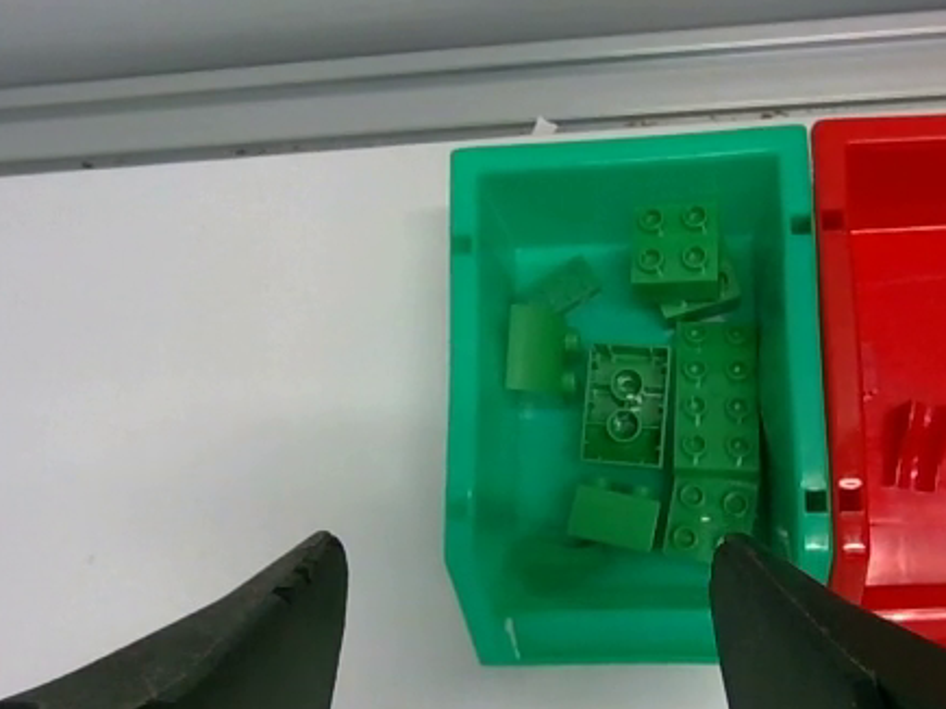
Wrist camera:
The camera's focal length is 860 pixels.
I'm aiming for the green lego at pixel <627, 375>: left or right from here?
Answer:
right
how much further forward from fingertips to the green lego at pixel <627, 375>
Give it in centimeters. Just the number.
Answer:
15.6
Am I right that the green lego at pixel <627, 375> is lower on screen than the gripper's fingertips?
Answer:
no
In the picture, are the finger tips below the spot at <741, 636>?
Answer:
no
